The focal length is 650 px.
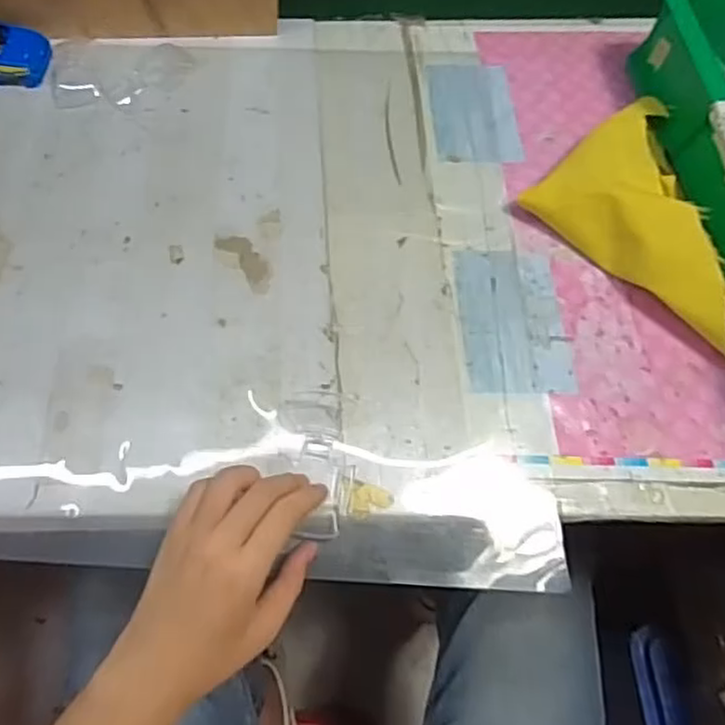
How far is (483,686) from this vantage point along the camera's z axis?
0.589 meters

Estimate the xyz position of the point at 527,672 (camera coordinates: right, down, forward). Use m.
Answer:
(0.122, 0.236, 0.580)

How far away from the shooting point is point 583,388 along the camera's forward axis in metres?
0.458

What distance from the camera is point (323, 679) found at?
3.487 ft

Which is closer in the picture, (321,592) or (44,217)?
(44,217)

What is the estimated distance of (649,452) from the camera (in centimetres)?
44.9

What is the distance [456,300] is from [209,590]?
253 mm

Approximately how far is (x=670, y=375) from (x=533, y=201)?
14.6 cm

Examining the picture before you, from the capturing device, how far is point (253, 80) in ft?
1.722

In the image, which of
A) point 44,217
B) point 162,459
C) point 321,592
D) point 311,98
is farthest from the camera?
point 321,592

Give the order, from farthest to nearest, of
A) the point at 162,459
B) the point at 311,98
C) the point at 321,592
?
the point at 321,592 > the point at 311,98 > the point at 162,459

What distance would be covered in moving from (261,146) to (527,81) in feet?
0.784

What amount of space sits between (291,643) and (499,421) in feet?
2.481

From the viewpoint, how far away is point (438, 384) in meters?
0.447

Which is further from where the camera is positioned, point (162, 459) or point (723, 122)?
point (723, 122)

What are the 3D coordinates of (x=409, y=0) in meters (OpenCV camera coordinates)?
(0.051, -0.404, 0.680)

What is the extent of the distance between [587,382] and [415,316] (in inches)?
4.63

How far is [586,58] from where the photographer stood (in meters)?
0.573

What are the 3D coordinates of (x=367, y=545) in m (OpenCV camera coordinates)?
(-0.001, 0.104, 0.408)

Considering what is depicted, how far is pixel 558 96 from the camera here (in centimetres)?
54.9

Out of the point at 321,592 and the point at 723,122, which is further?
the point at 321,592

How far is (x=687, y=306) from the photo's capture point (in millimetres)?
463

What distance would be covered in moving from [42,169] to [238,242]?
17.4 cm
